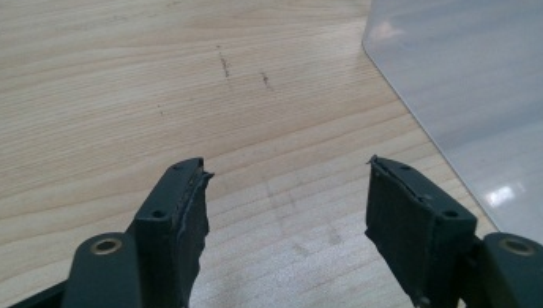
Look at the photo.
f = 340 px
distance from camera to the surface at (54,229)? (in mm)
The camera sees the surface at (54,229) at a depth of 152mm.
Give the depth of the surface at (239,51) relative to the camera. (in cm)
The z-distance from the camera to the surface at (239,51) is 21.9cm.
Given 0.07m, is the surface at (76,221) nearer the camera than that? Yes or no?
No.
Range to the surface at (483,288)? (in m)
Relative to the camera, the surface at (483,288) sits at a depth of 0.067m.
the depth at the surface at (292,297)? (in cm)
The surface at (292,297) is at a depth of 13.9cm.
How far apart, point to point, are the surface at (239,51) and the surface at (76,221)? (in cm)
Between the surface at (239,51) and the surface at (76,221), the distance is 13.6cm.
